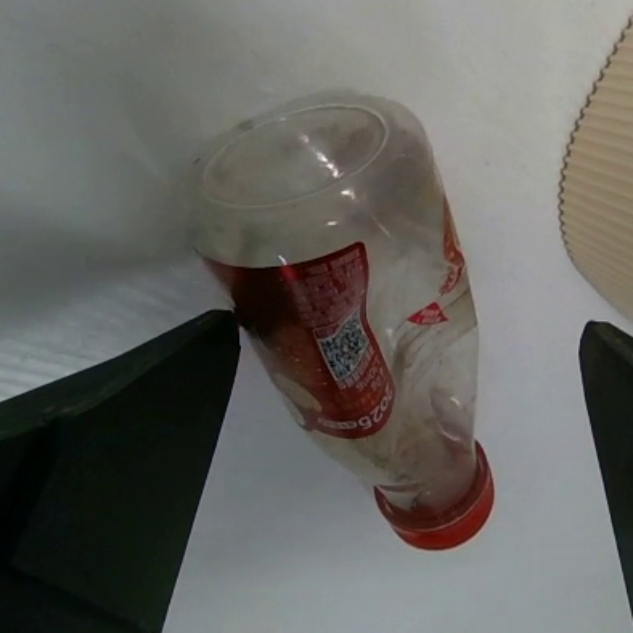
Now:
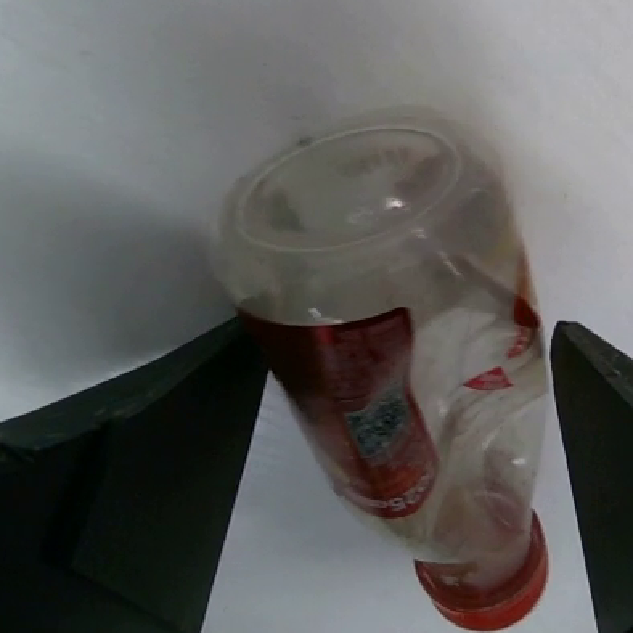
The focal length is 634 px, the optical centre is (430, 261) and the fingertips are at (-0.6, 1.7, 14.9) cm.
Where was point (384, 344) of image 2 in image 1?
[346, 275]
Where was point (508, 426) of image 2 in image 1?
[446, 359]
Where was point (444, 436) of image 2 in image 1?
[396, 365]
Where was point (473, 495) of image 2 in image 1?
[423, 418]
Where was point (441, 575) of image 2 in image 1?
[398, 500]
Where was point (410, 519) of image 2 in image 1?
[375, 438]
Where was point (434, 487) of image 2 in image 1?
[393, 408]
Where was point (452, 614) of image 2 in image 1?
[410, 536]
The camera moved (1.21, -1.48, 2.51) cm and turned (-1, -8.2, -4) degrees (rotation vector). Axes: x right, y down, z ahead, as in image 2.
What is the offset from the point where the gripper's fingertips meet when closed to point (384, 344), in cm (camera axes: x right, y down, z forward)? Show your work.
Match in image 1: (346, 275)
Lens distortion: small
Corrected for the turn = (346, 275) rotated by (1, 8.2, 4) degrees = (437, 261)
Disparity in y = 261 - 344 = -83 px
Pixels from centre = 261 - 261 = 0 px
Depth = (focal length · move down - pixels from centre · move ahead) / disparity = (634 · (-1.48) - 0 · 2.51) / (-83) = (-938.32 - 0) / (-83) = -938.32 / (-83) = 11.3 cm
Right of the camera = (x - centre x) · depth / focal length = (384 - 430) · 11.3 / 634 = -0.8 cm
Down from the camera = (y - centre y) · depth / focal length = (344 - 261) · 11.3 / 634 = 1.5 cm
Offset = (right, down, depth) - fingertips = (-0.8, 1.5, 11.3) - (-0.6, 1.7, 14.9) = (-0.2, -0.2, -3.6) cm
If I closed now, would that point be between the fingertips? no
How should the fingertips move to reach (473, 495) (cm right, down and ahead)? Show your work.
Match in image 1: (423, 418)
Lens distortion: small
Corrected for the turn = (423, 418) rotated by (1, 8.2, 4) degrees = (503, 410)
Disparity in y = 410 - 495 = -85 px
Pixels from centre = 410 - 261 = 149 px
Depth = (focal length · move down - pixels from centre · move ahead) / disparity = (634 · (-1.48) - 149 · 2.51) / (-85) = (-938.32 - 373.99) / (-85) = -1312.31 / (-85) = 15.4 cm
Right of the camera = (x - centre x) · depth / focal length = (473 - 430) · 15.4 / 634 = 1.0 cm
Down from the camera = (y - centre y) · depth / focal length = (495 - 261) · 15.4 / 634 = 5.7 cm
Offset = (right, down, depth) - fingertips = (1.0, 5.7, 15.4) - (-0.6, 1.7, 14.9) = (1.6, 4.0, 0.5) cm
If I closed now, would that point be between the fingertips? no
